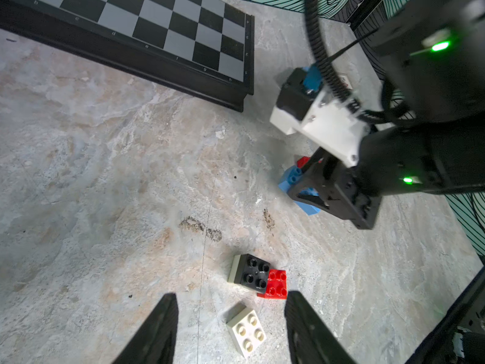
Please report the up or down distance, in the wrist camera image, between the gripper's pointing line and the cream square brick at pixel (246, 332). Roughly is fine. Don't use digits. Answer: fourteen centimetres down
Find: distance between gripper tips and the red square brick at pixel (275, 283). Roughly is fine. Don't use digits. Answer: eighteen centimetres
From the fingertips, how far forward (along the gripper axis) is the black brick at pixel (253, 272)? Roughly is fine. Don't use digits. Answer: ten centimetres
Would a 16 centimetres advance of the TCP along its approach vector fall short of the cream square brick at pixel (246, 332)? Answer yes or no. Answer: no
